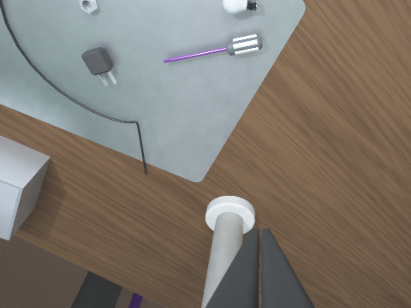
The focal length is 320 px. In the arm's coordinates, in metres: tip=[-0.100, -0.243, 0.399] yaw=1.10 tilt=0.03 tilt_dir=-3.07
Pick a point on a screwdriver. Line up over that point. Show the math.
Screwdriver: at (230, 48)
Where the gripper would land: (264, 20)
Gap right in the image ~ -0.041 m
Gap up in the image ~ -0.028 m
Image right, in the arm's axes = (cos(yaw), sin(yaw)) = (cos(1.10), sin(1.10)) = (0.454, 0.891)
Image up, in the arm's axes = (-sin(yaw), cos(yaw)) = (-0.891, 0.454)
Move = gap right * image right + gap up * image up = -0.041 * (0.454, 0.891) + (-0.028) * (-0.891, 0.454) = (0.006, -0.049) m
Target = tip + move = (-0.100, -0.243) + (0.006, -0.049) = (-0.094, -0.292) m
Length of the move = sqrt(0.006**2 + (-0.049)**2) = 0.049 m
Lined up to begin with (within 0.02 m)? 0.049 >= 0.02, so no
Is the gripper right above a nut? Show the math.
Nut: at (86, 8)
Where the gripper would land: (264, 20)
Gap right in the image ~ -0.212 m
Gap up in the image ~ 0.015 m
Image right, in the arm's axes = (cos(yaw), sin(yaw)) = (cos(1.10), sin(1.10)) = (0.454, 0.891)
Image up, in the arm's axes = (-sin(yaw), cos(yaw)) = (-0.891, 0.454)
Move = gap right * image right + gap up * image up = -0.212 * (0.454, 0.891) + 0.015 * (-0.891, 0.454) = (-0.110, -0.182) m
Target = tip + move = (-0.100, -0.243) + (-0.110, -0.182) = (-0.210, -0.425) m
Length of the move = sqrt((-0.110)**2 + (-0.182)**2) = 0.213 m
Lined up (within 0.02 m)? 0.213 >= 0.02, so no
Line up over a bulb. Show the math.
Bulb: at (239, 6)
Where the gripper would land: (264, 20)
Gap right in the image ~ -0.028 m
Gap up in the image ~ 0.020 m
Image right, in the arm's axes = (cos(yaw), sin(yaw)) = (cos(1.10), sin(1.10)) = (0.454, 0.891)
Image up, in the arm's axes = (-sin(yaw), cos(yaw)) = (-0.891, 0.454)
Move = gap right * image right + gap up * image up = -0.028 * (0.454, 0.891) + 0.020 * (-0.891, 0.454) = (-0.031, -0.016) m
Target = tip + move = (-0.100, -0.243) + (-0.031, -0.016) = (-0.131, -0.259) m
Length of the move = sqrt((-0.031)**2 + (-0.016)**2) = 0.035 m
Lined up to begin with (within 0.02 m)? 0.035 >= 0.02, so no
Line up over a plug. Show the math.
Plug: at (99, 63)
Where the gripper would land: (264, 20)
Gap right in the image ~ -0.210 m
Gap up in the image ~ -0.048 m
Image right, in the arm's axes = (cos(yaw), sin(yaw)) = (cos(1.10), sin(1.10)) = (0.454, 0.891)
Image up, in the arm's axes = (-sin(yaw), cos(yaw)) = (-0.891, 0.454)
Move = gap right * image right + gap up * image up = -0.210 * (0.454, 0.891) + (-0.048) * (-0.891, 0.454) = (-0.053, -0.209) m
Target = tip + move = (-0.100, -0.243) + (-0.053, -0.209) = (-0.153, -0.452) m
Length of the move = sqrt((-0.053)**2 + (-0.209)**2) = 0.216 m
Lined up to begin with (within 0.02 m)? 0.216 >= 0.02, so no
